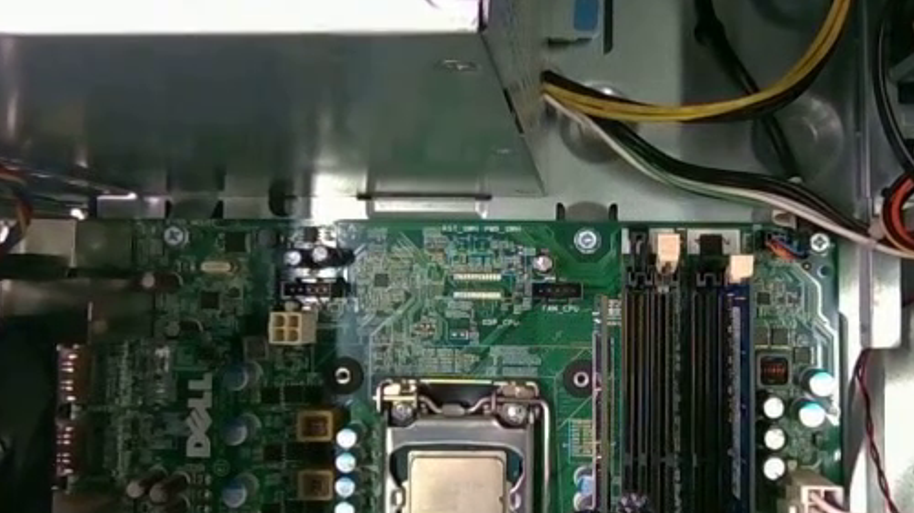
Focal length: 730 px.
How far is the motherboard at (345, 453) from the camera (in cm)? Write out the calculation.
Actual size ≈ 24.1 cm
Endpoints: (72, 453), (839, 453)
Apparent size = 839 - 72 = 767 px
Depth = focal length × actual size / apparent size = 730 × 24.1 / 767 = 22.9 cm
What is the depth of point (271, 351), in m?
0.230
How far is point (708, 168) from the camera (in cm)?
22.8
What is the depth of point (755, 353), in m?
0.222
